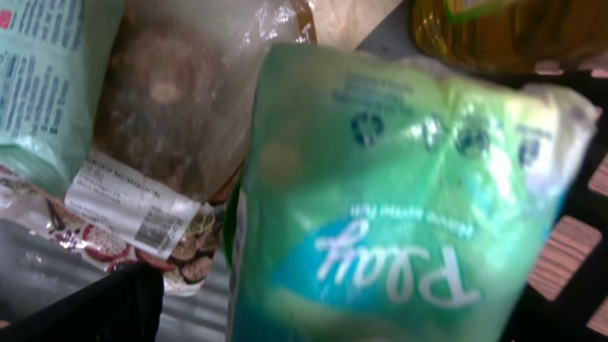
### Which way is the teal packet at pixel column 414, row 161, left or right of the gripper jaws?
Right, that's it.

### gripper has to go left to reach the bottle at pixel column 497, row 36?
Nope.

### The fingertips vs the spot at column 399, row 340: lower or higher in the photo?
The fingertips are higher in the photo.

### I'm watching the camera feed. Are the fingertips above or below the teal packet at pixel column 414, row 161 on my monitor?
The fingertips appear below the teal packet at pixel column 414, row 161 in the image.

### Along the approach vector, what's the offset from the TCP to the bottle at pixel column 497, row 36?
Around 0.036 metres to go.

